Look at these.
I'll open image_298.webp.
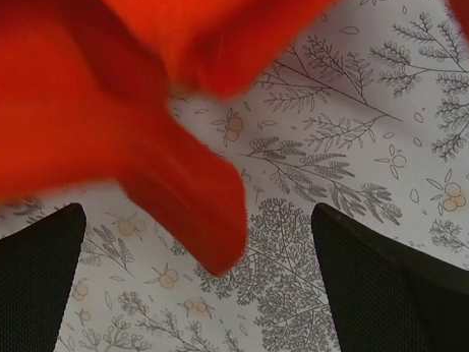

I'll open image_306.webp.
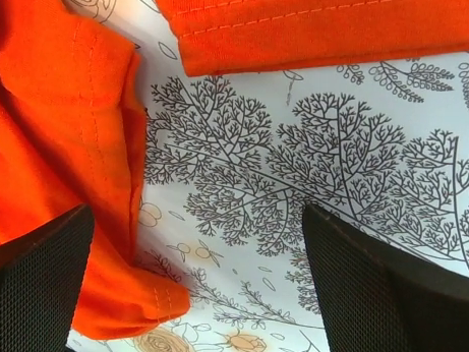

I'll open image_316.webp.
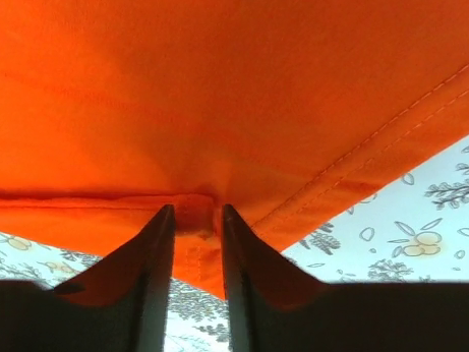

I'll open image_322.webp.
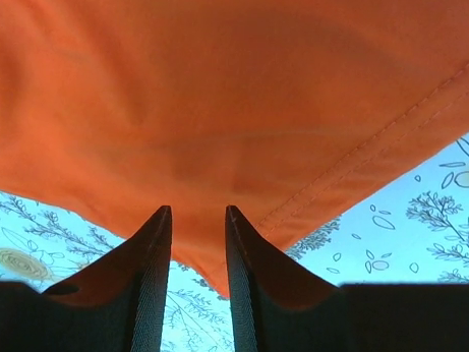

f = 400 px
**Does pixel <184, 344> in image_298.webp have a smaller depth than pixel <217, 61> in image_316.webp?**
No.

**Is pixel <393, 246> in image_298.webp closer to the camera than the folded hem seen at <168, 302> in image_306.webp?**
Yes.

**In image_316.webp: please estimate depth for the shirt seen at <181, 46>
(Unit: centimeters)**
11.0

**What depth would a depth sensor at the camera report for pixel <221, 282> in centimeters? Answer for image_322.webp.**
21.0

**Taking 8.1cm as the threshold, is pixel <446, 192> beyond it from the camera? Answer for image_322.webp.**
Yes.

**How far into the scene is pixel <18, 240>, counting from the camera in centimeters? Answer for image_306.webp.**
10.2

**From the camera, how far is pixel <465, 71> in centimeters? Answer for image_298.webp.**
25.1

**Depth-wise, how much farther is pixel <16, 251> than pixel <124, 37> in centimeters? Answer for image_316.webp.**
10.3

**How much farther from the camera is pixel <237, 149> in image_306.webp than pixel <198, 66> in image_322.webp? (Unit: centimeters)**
2.3

